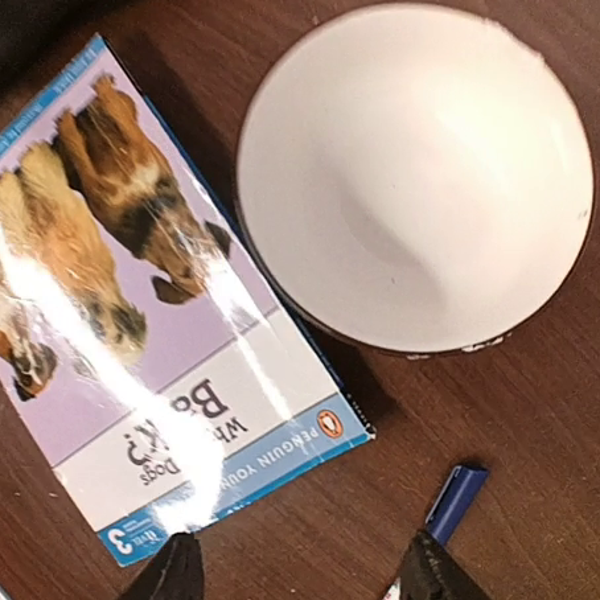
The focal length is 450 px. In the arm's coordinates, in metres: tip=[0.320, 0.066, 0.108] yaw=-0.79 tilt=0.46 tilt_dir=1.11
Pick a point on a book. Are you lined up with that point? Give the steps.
Book: pixel (169, 389)
Going straight down, the gripper lands at: (331, 452)
Gap right in the image ≈ -0.070 m
Gap up in the image ≈ 0.024 m
Image right, in the arm's axes = (cos(yaw), sin(yaw)) = (cos(-0.79), sin(-0.79)) = (0.704, -0.710)
Image up, in the arm's axes = (-sin(yaw), cos(yaw)) = (0.710, 0.704)
Move = gap right × image right + gap up × image up = -0.070 × (0.704, -0.710) + 0.024 × (0.710, 0.704) = (-0.032, 0.067) m
New position = tip + move = (0.320, 0.066) + (-0.032, 0.067) = (0.288, 0.133) m
Distance to move = √((-0.032)² + 0.067²) = 0.074 m
Lined up (within 0.02 m)? 0.074 ≥ 0.02, so no
